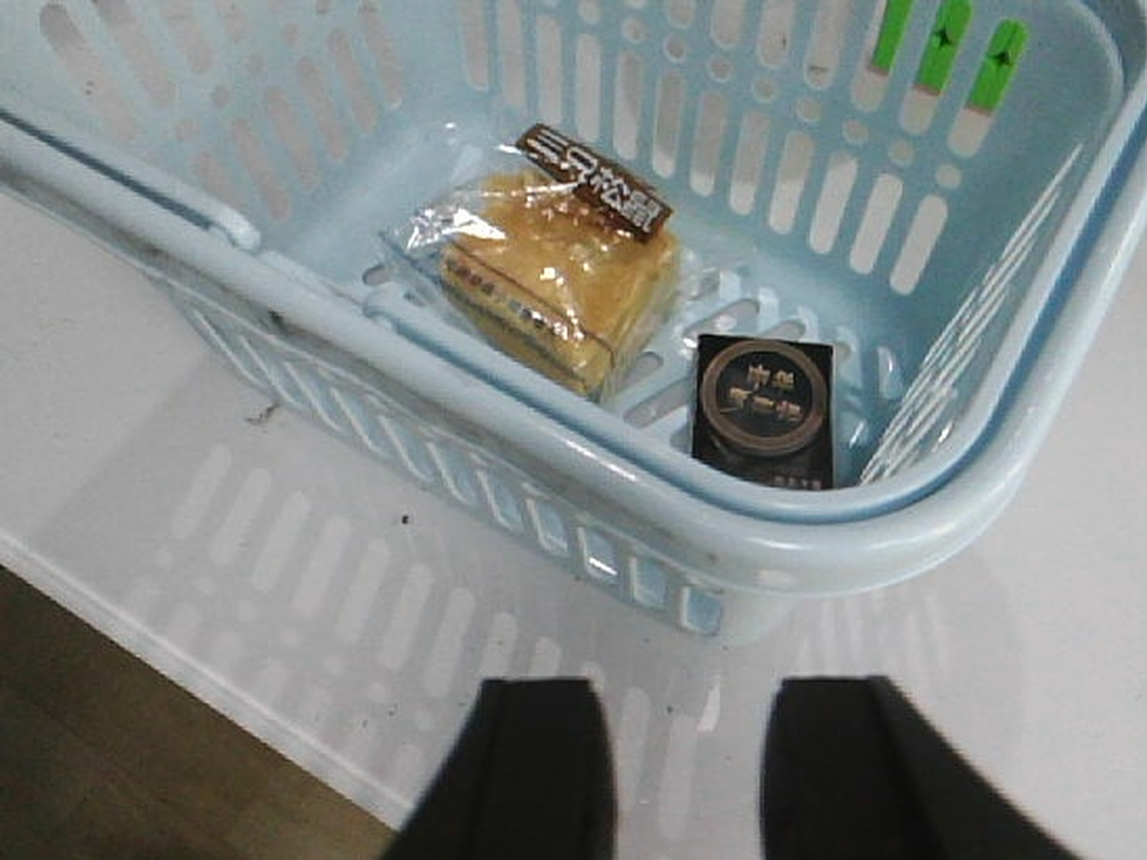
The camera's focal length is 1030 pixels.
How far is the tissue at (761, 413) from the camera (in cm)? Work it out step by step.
Actual size: about 5.4 cm
Endpoints: (691, 413), (831, 413)
Size in the image = 831 - 691 = 140 px
Distance from the camera = focal length * actual size / size in the image = 1030 * 5.4 / 140 = 39.7 cm
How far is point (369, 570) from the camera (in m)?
0.397
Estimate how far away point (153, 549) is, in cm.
39.6
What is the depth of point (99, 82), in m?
0.328
